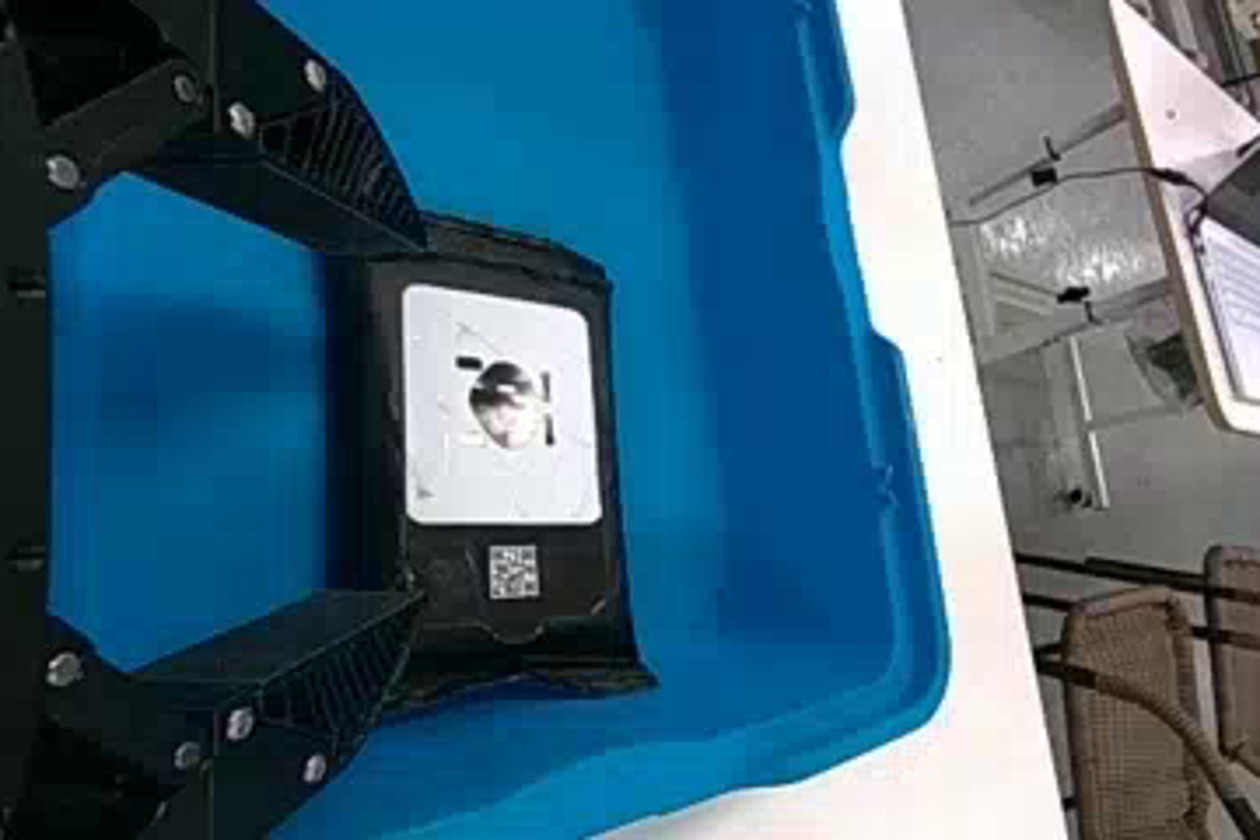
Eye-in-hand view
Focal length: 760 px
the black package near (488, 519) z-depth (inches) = 7.9
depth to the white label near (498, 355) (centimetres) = 21.4
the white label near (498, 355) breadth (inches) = 2.1
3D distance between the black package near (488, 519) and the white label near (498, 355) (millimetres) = 46
